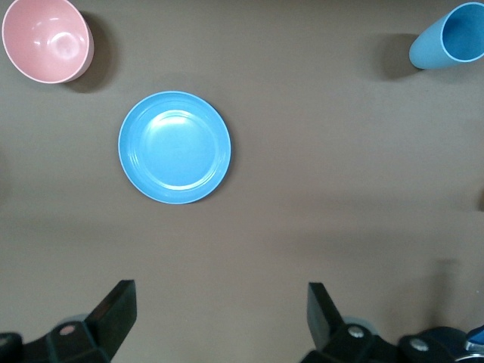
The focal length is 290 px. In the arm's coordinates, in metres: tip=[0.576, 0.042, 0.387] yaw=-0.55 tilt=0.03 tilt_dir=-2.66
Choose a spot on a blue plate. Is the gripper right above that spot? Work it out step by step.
Blue plate: pixel (174, 143)
Where the gripper would land: (239, 185)
Offset right in the image ≈ -0.117 m
Offset up in the image ≈ 0.081 m
Image right, in the arm's axes = (cos(yaw), sin(yaw)) = (cos(-0.55), sin(-0.55)) = (0.853, -0.523)
Image up, in the arm's axes = (-sin(yaw), cos(yaw)) = (0.523, 0.853)
Move = offset right × image right + offset up × image up = -0.117 × (0.853, -0.523) + 0.081 × (0.523, 0.853) = (-0.057, 0.130) m
New position = tip + move = (0.576, 0.042) + (-0.057, 0.130) = (0.519, 0.172) m
Distance to move = √((-0.057)² + 0.130²) = 0.142 m
Lined up (within 0.02 m)? 0.142 ≥ 0.02, so no
